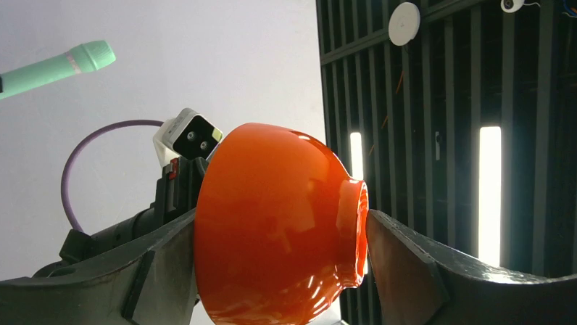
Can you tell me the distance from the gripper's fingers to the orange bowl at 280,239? 2.9 cm
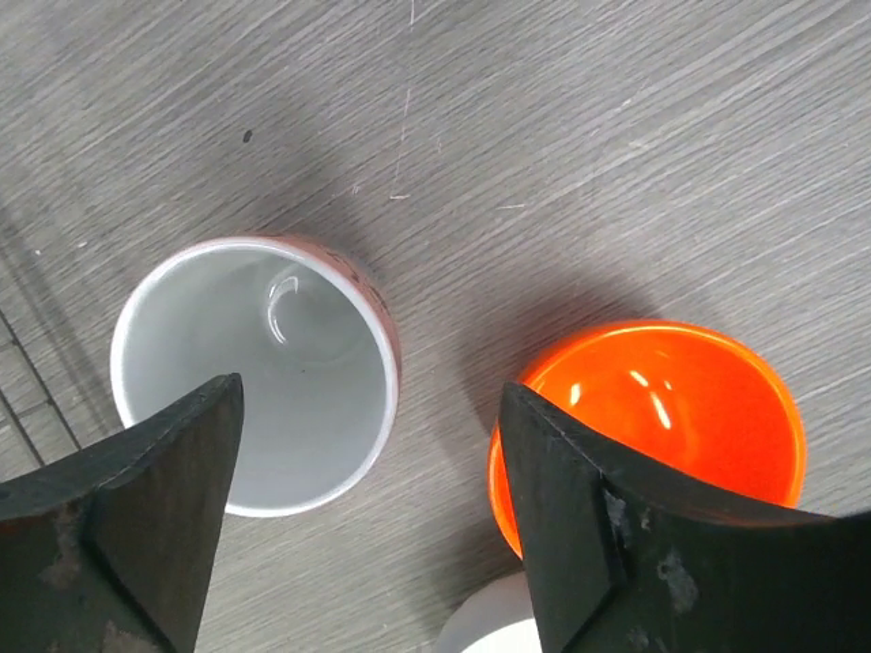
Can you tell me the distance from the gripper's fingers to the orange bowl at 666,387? 15.2 cm
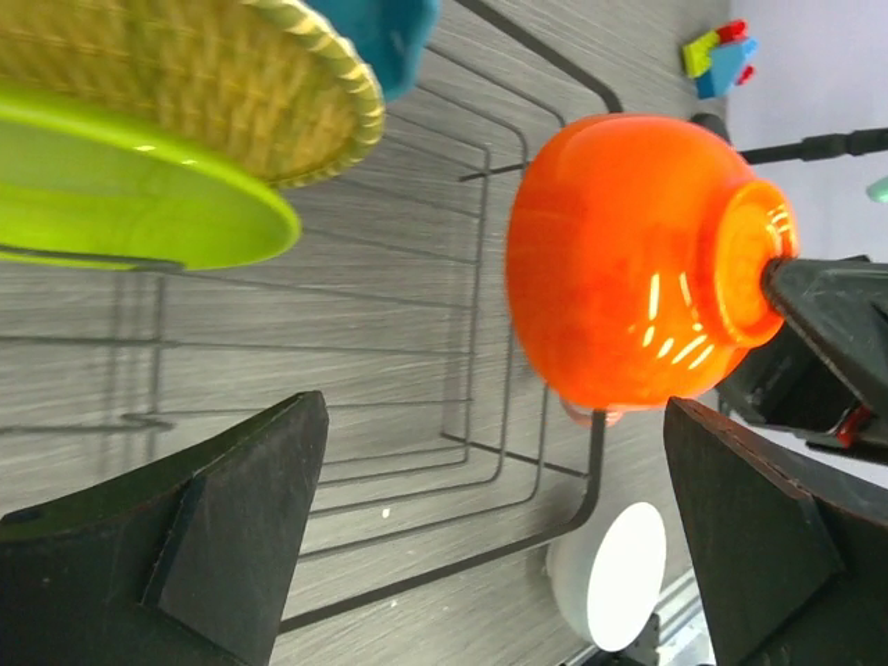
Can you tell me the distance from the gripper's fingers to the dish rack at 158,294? 20.1 cm
